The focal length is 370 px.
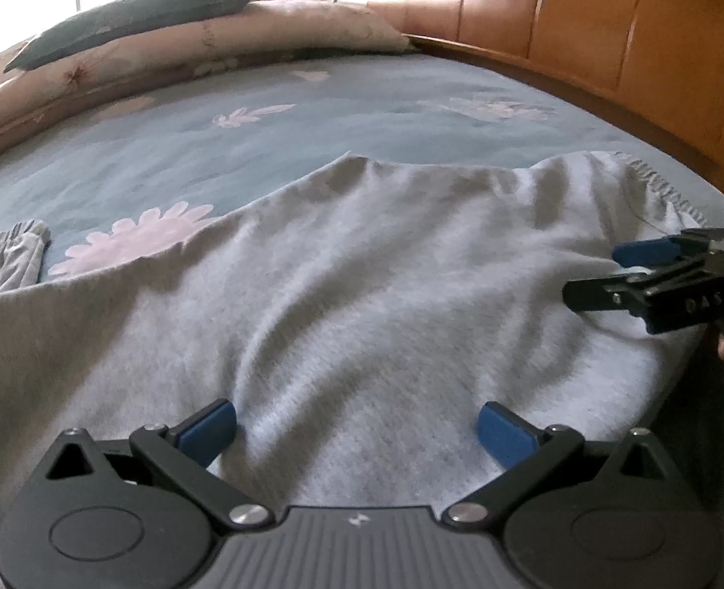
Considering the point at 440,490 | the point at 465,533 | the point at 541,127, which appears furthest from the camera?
the point at 541,127

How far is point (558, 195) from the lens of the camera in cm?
28.1

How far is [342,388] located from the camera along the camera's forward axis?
154 mm

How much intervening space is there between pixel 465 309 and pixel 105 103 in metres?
0.90

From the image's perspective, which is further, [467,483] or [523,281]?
[523,281]

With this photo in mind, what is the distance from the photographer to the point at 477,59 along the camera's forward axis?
2.764ft

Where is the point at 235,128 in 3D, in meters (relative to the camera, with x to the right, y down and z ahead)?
(-0.152, -0.204, 0.406)

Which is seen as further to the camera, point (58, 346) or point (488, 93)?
point (488, 93)

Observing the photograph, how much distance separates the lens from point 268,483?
12.2 cm

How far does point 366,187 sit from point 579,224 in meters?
0.17

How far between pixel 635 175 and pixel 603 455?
1.109 feet

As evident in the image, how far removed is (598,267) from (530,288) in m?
0.07

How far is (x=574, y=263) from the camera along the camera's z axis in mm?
215

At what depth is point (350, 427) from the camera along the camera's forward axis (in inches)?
5.59

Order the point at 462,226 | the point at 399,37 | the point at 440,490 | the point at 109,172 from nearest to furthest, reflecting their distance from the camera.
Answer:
the point at 440,490, the point at 462,226, the point at 109,172, the point at 399,37

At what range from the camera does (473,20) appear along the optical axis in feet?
2.63

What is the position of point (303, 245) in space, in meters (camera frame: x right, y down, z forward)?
(-0.035, -0.029, 0.219)

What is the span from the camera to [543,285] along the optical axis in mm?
197

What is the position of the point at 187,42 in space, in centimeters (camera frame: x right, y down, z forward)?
(-40.1, -59.6, 65.5)

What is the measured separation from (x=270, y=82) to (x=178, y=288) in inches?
22.52

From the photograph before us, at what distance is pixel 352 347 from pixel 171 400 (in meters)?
0.09

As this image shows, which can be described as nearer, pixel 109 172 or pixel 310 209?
pixel 310 209

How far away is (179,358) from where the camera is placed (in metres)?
0.16
